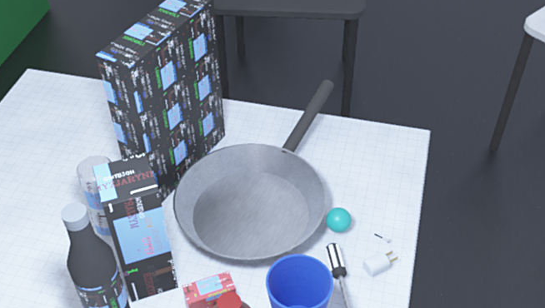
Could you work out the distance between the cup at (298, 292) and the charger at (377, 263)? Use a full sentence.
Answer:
The actual distance between the cup at (298, 292) and the charger at (377, 263) is close to 5.1 in.
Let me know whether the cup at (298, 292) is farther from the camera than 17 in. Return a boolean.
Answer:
true
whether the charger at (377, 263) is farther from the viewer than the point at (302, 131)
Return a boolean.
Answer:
false
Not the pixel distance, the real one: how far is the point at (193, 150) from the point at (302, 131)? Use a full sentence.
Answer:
The Euclidean distance from the point at (193, 150) to the point at (302, 131) measures 7.4 in.
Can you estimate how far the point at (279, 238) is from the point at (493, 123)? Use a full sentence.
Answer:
The Euclidean distance from the point at (493, 123) to the point at (279, 238) measures 53.3 in.
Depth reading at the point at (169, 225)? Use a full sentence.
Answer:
The camera sees the point at (169, 225) at a depth of 41.0 in.
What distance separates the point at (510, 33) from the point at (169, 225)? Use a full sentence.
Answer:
Measured in 3D, the distance from the point at (510, 33) to the point at (169, 225) is 74.3 in.
